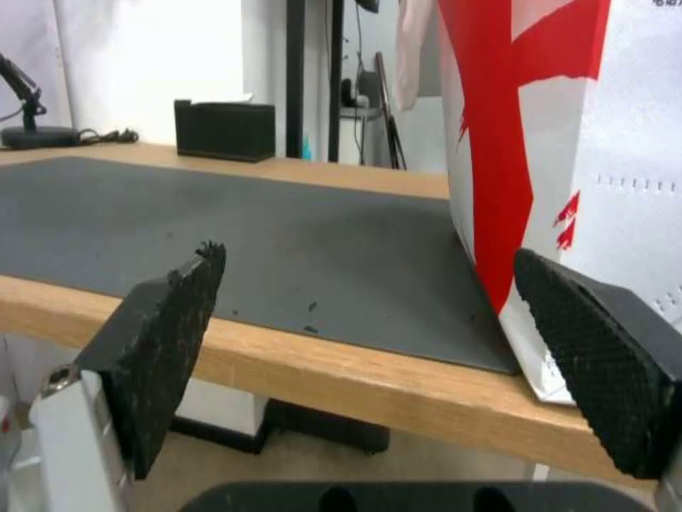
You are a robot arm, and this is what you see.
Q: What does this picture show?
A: An open gripper with dark textured fingers faces a wood-edged table with a dark grey mat, a white and red bag standing on the right, and a black box and other items at the back.
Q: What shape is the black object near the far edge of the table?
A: It is a rectangular box shape.
Q: What is the distance between the bag at x=567, y=158 and the surface at x=565, y=351, measured point to point? Tell me briefly.
A: About 0.109 meters apart.
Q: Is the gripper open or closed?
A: It is open.
Q: Identify the one closer to the camera: the surface at x=36, y=63 or the bag at x=567, y=158. Tell me briefly.
A: The bag at x=567, y=158, it seems.
